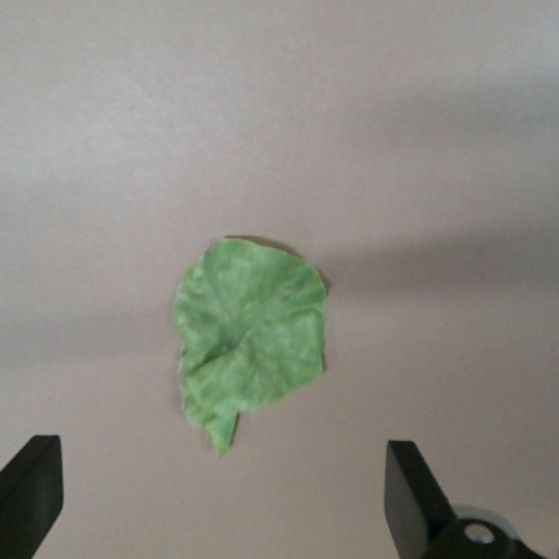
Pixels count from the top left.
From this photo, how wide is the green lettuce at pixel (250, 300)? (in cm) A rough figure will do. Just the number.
12
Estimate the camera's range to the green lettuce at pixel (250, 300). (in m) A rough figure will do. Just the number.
0.35
